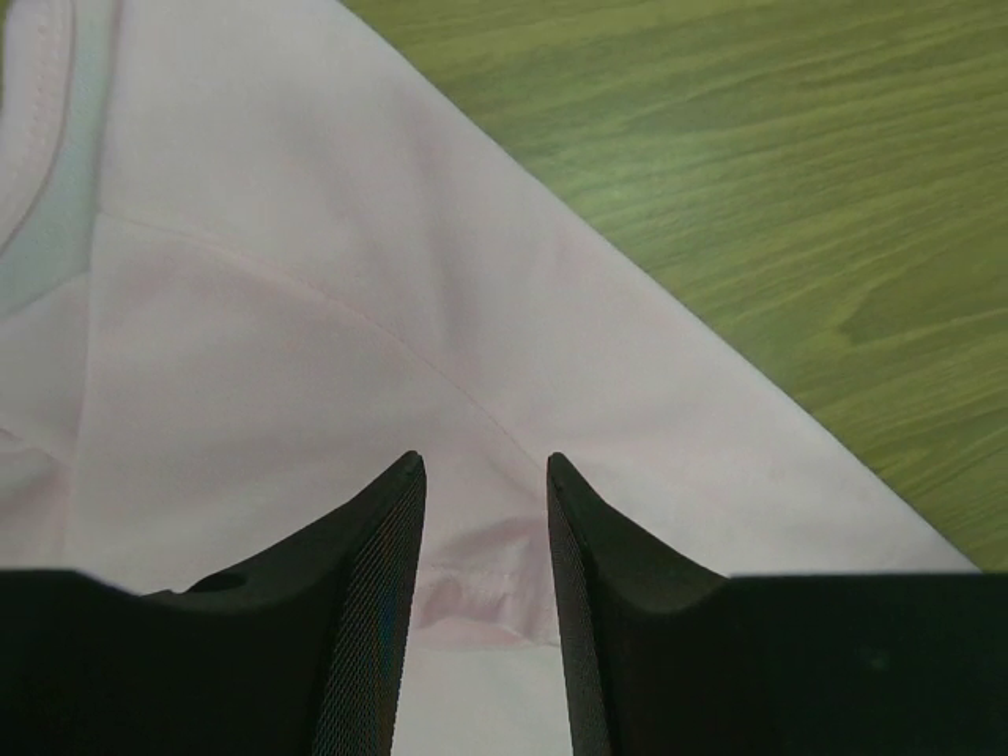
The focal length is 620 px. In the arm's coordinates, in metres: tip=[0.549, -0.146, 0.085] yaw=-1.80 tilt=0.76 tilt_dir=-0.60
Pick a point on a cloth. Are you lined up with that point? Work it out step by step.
Cloth: pixel (320, 284)
Where the gripper would land if it went straight down: (430, 410)
Offset right in the image ≈ -0.034 m
Offset up in the image ≈ 0.042 m
Image right, in the arm's axes = (cos(yaw), sin(yaw)) = (cos(-1.80), sin(-1.80)) = (-0.227, -0.974)
Image up, in the arm's axes = (-sin(yaw), cos(yaw)) = (0.974, -0.227)
Move = offset right × image right + offset up × image up = -0.034 × (-0.227, -0.974) + 0.042 × (0.974, -0.227) = (0.049, 0.024) m
Goal = tip + move = (0.549, -0.146) + (0.049, 0.024) = (0.598, -0.122) m
Distance to move = √(0.049² + 0.024²) = 0.055 m
Lined up (within 0.02 m)? 0.055 ≥ 0.02, so no
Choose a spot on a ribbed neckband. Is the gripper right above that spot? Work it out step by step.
Ribbed neckband: pixel (40, 24)
Where the gripper would land if it went straight down: (430, 410)
Offset right in the image ≈ -0.098 m
Offset up in the image ≈ 0.108 m
Image right, in the arm's axes = (cos(yaw), sin(yaw)) = (cos(-1.80), sin(-1.80)) = (-0.227, -0.974)
Image up, in the arm's axes = (-sin(yaw), cos(yaw)) = (0.974, -0.227)
Move = offset right × image right + offset up × image up = -0.098 × (-0.227, -0.974) + 0.108 × (0.974, -0.227) = (0.127, 0.071) m
Goal = tip + move = (0.549, -0.146) + (0.127, 0.071) = (0.676, -0.075) m
Distance to move = √(0.127² + 0.071²) = 0.145 m
Lined up (within 0.02 m)? 0.145 ≥ 0.02, so no
